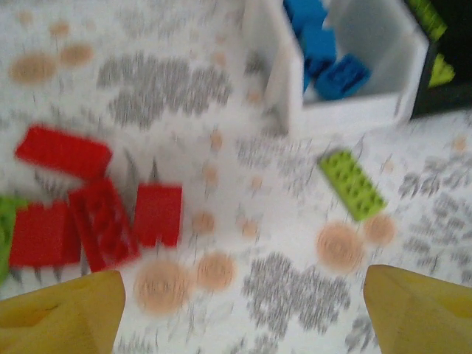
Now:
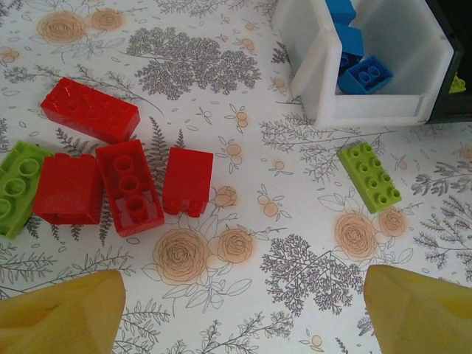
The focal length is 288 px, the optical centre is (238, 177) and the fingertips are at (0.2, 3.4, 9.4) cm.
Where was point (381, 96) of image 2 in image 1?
[356, 100]
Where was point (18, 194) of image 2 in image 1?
out of view
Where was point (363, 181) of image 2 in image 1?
[344, 191]
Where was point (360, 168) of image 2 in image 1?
[340, 177]
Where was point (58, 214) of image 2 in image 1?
[36, 261]
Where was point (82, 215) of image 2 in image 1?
[59, 259]
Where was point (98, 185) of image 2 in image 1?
[73, 227]
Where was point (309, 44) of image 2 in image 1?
[275, 56]
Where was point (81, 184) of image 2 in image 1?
[55, 230]
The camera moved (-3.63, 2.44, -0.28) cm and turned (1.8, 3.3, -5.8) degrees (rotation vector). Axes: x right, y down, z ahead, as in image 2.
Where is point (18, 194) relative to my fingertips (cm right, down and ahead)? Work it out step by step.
Same point in image 1: out of view, so can't triangulate
Estimated depth ≈ 19.2 cm
Right of the camera = (x - centre x) × depth / focal length = (18 - 238) × 19.2 / 288 = -14.7 cm
Down from the camera = (y - centre y) × depth / focal length = (194 - 177) × 19.2 / 288 = 1.1 cm
From the fingertips = (right, down, depth) - fingertips = (-14.7, 1.1, 19.2) - (0.2, 3.4, 9.4) = (-14.9, -2.3, 9.8) cm
Would the fingertips close on that exact spot? no
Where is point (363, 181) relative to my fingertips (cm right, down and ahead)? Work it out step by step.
Same point in image 1: (344, 191)
Lens distortion: small
With the camera's turn undone = (344, 191) rotated by (-1.8, -3.3, 5.8) degrees = (323, 209)
Shift in x = 323 - 363 = -40 px
Pixels from centre = 323 - 238 = 85 px
Depth = (focal length × move right - pixels from centre × move ahead) / shift = (288 × (-3.63) - 85 × (-0.28)) / (-40) = (-1045.44 - (-23.8)) / (-40) = -1021.64 / (-40) = 25.5 cm
Right of the camera = (x - centre x) × depth / focal length = (363 - 238) × 25.5 / 288 = 11.1 cm
Down from the camera = (y - centre y) × depth / focal length = (181 - 177) × 25.5 / 288 = 0.4 cm
From the fingertips = (right, down, depth) - fingertips = (11.1, 0.4, 25.5) - (0.2, 3.4, 9.4) = (10.9, -3.0, 16.1) cm
Would the fingertips close on that exact spot? no
